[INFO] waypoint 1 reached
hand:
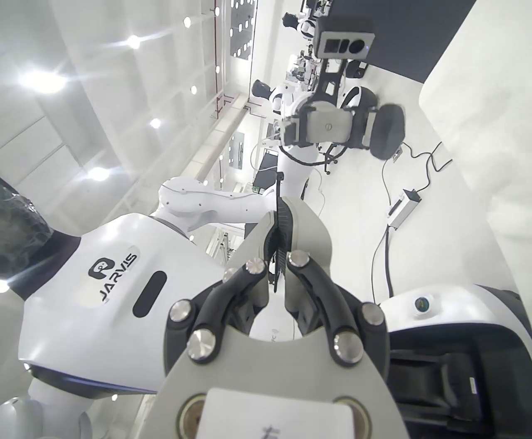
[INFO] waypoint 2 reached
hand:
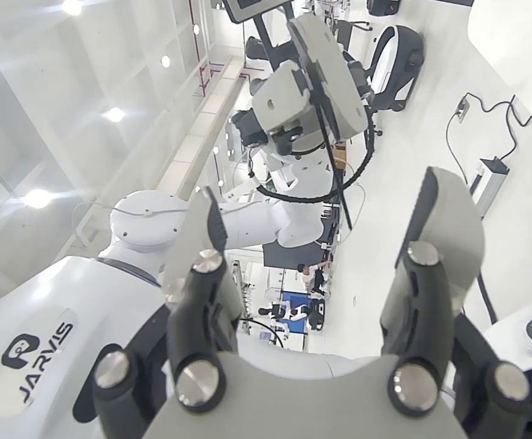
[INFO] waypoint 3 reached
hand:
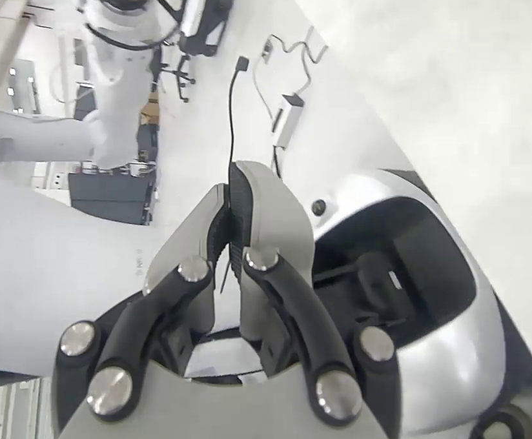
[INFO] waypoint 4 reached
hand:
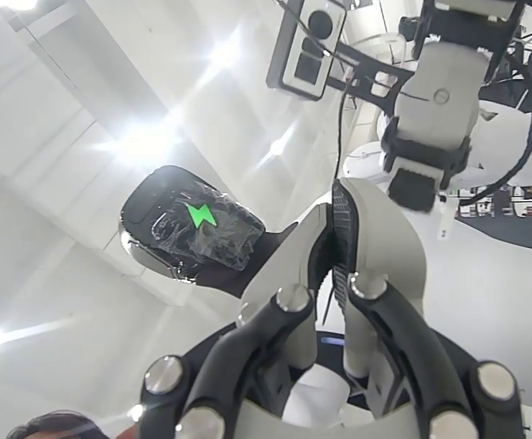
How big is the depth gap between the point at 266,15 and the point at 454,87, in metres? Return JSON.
{"result_m": 4.55}
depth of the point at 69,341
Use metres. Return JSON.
{"result_m": 3.79}
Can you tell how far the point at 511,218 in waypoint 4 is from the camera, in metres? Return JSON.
{"result_m": 2.93}
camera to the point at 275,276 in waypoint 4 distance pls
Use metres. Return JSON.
{"result_m": 0.10}
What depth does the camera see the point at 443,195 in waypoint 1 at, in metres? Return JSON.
{"result_m": 1.07}
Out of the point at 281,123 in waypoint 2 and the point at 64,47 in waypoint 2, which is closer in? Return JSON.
{"result": "point at 281,123 in waypoint 2"}
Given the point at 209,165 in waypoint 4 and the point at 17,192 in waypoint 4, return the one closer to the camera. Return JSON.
{"result": "point at 17,192 in waypoint 4"}
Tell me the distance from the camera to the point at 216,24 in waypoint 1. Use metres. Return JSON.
{"result_m": 4.49}
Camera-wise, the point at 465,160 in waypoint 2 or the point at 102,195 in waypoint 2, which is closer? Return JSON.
{"result": "point at 465,160 in waypoint 2"}
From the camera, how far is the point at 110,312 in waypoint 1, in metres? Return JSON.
{"result_m": 0.25}
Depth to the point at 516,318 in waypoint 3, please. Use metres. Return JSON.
{"result_m": 0.22}
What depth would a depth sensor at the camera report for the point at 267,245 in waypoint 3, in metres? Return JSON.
{"result_m": 0.09}
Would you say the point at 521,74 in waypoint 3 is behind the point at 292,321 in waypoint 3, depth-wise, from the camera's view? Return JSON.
{"result": true}
